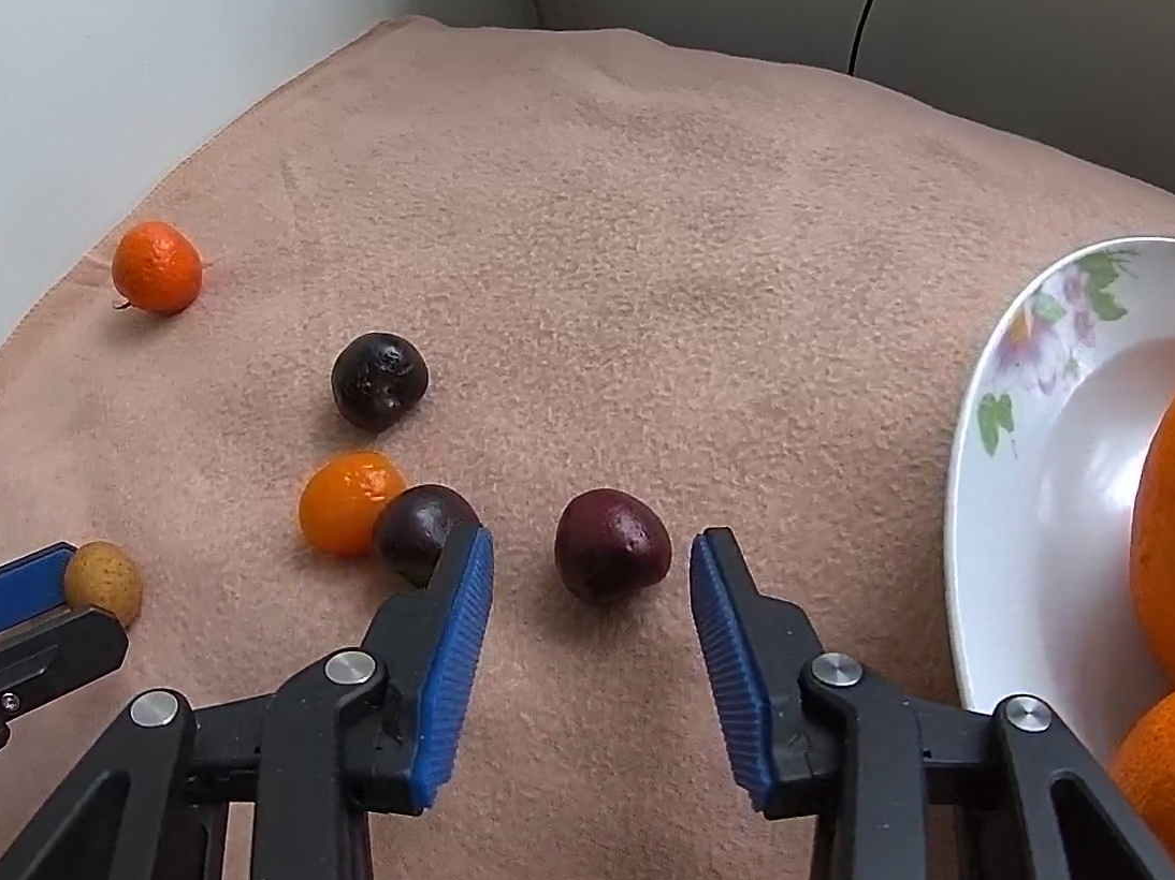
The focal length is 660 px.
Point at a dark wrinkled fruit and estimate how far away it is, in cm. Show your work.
Pixel: (612, 543)
Edge pixels: (555, 564), (662, 522)
Apparent size = √((662 − 555)² + (564 − 522)²) = 115 px
True size ≈ 2.4 cm
Depth = focal length × true size / apparent size = 660 × 2.4 / 115 = 13.8 cm
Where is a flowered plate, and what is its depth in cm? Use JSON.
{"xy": [1077, 374], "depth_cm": 12.4}
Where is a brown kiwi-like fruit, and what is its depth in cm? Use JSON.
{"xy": [99, 577], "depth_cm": 14.0}
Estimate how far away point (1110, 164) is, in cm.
28.5
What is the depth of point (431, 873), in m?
0.104
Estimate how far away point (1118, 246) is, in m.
0.127
